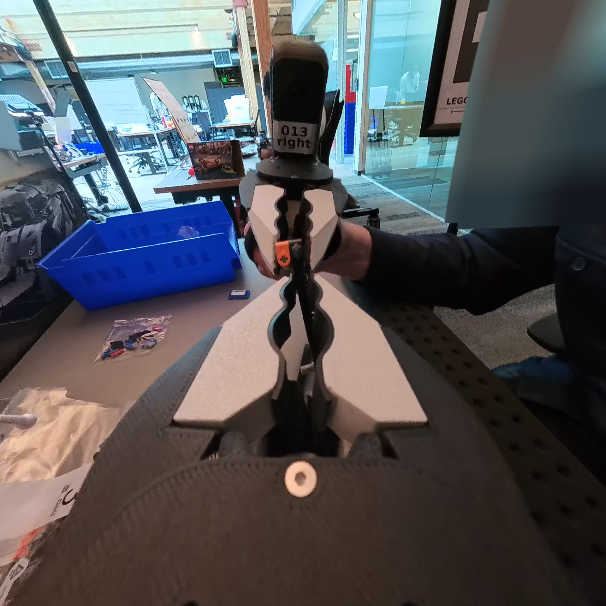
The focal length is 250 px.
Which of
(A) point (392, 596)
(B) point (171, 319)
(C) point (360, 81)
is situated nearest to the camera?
(A) point (392, 596)

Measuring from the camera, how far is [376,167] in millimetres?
4049

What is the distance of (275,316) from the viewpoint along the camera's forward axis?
99 millimetres

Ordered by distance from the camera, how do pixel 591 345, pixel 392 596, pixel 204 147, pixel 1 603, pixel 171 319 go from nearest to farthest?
pixel 392 596 → pixel 1 603 → pixel 591 345 → pixel 171 319 → pixel 204 147

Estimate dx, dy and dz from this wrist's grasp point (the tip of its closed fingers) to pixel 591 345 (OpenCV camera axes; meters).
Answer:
(0.329, 0.064, 0.138)

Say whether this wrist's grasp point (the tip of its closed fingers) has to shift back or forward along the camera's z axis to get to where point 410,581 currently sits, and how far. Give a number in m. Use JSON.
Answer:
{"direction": "back", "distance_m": 0.114}

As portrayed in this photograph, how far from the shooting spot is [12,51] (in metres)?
4.185

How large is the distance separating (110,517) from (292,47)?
0.260 m

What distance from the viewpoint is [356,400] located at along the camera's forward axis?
0.068 metres

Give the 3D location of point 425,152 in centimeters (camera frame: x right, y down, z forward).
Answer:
(179.9, -221.6, 373.9)

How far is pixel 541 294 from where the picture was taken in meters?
1.482

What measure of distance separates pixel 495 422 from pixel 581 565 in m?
0.093

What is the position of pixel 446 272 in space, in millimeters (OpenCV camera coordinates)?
(194, -41, 344)

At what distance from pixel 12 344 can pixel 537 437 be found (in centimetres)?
64.2

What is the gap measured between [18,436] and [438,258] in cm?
51.1

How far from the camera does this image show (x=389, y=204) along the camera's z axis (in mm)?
2959

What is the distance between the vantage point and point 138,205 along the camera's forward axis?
134.6cm

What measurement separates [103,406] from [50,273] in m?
0.250

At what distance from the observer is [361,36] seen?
3166 millimetres

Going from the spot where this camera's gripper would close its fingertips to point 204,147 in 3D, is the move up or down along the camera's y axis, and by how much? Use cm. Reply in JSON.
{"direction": "up", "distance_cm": 86.1}

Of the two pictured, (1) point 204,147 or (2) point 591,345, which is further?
(1) point 204,147

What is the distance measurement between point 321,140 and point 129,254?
1.689m

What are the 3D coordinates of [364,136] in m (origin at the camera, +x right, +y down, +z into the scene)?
(0.906, -2.466, 3.773)

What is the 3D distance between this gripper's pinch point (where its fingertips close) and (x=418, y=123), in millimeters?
4563

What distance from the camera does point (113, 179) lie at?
11.540 feet

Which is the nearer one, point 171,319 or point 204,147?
point 171,319

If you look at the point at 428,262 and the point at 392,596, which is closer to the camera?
the point at 392,596
